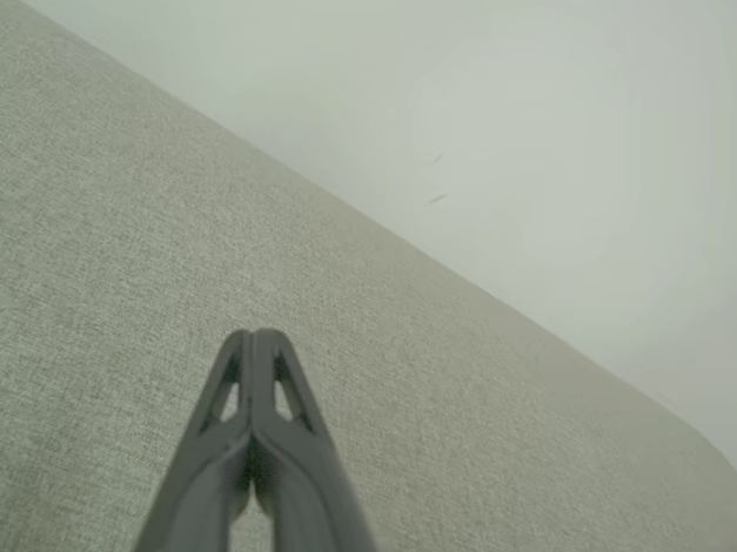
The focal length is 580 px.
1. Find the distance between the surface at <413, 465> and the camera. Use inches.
10.2 inches
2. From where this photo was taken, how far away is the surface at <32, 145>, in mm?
230 millimeters
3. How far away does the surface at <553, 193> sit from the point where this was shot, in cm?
63.3 centimeters
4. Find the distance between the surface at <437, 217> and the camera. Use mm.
628 millimeters
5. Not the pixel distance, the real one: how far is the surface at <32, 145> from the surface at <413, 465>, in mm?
212 millimeters
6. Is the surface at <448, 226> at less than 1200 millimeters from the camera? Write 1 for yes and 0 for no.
1
